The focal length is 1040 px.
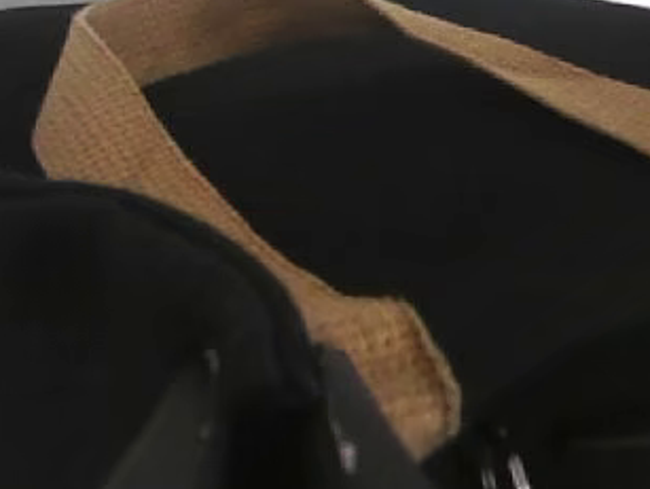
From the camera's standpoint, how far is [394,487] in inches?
3.66

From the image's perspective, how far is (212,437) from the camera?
0.332ft

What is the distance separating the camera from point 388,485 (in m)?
0.094

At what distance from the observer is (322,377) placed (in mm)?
103
